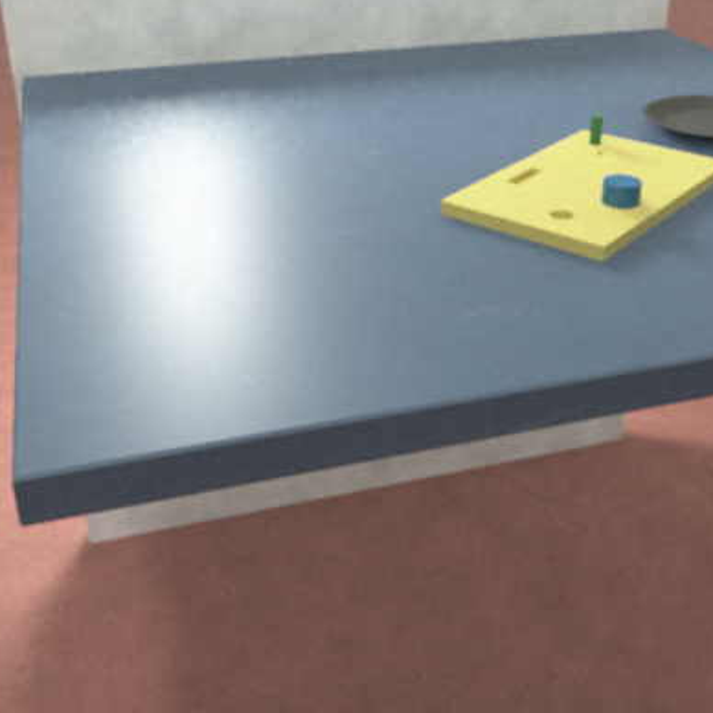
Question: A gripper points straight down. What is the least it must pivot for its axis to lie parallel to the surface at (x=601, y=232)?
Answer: 90°.

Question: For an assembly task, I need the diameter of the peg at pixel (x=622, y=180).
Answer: 29 millimeters.

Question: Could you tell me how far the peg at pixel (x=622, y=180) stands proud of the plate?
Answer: 17 millimeters.

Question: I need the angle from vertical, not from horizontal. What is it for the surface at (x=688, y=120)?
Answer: 87°.

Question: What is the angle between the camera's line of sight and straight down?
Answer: 60°.

